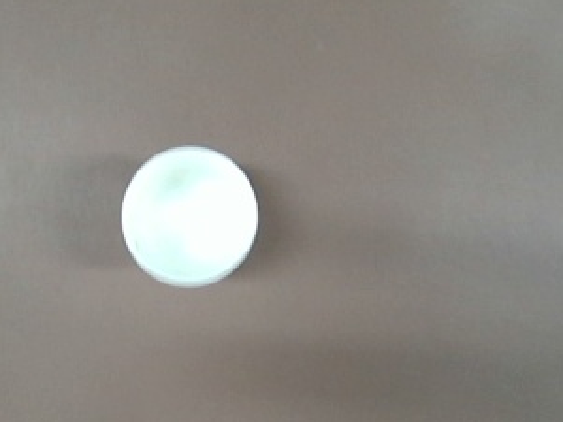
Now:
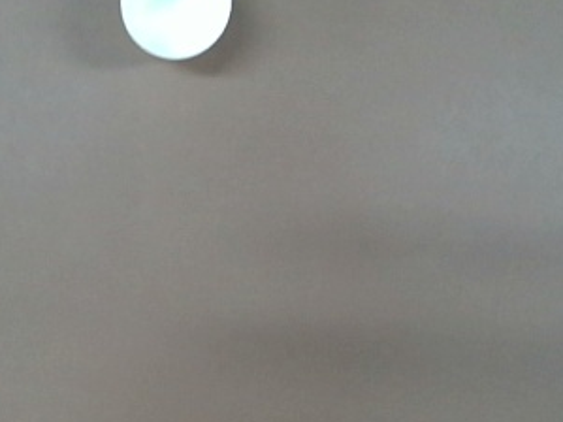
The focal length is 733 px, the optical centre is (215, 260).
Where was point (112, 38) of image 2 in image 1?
[112, 233]
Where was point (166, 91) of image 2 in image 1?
[176, 294]
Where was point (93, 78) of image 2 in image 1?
[89, 278]
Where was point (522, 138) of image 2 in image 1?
out of view
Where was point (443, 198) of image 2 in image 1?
out of view
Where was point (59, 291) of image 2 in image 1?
out of view
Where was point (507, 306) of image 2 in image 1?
out of view
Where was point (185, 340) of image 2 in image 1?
out of view
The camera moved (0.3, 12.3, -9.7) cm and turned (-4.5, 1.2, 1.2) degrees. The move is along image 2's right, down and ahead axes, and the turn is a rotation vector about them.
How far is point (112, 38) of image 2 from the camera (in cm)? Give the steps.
Match in image 1: (112, 233)
Lens distortion: small
Without the rotation = (112, 233) rotated by (4.5, -1.2, -1.2) degrees = (94, 177)
Shift in y = 177 − 38 = 139 px
Pixels from centre = 177 − 260 = -83 px
Depth = (focal length × move down − pixels from centre × move ahead) / shift = (733 × 12.3 − (-83) × (-9.7)) / 139 = (9015.9 − 805.1) / 139 = 8210.8 / 139 = 59.1 cm
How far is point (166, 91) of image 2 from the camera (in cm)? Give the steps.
Match in image 1: (176, 294)
Lens distortion: small
Without the rotation = (176, 294) rotated by (4.5, -1.2, -1.2) degrees = (161, 237)
Shift in y = 237 − 91 = 146 px
Pixels from centre = 237 − 260 = -23 px
Depth = (focal length × move down − pixels from centre × move ahead) / shift = (733 × 12.3 − (-23) × (-9.7)) / 146 = (9015.9 − 223.1) / 146 = 8792.8 / 146 = 60.2 cm
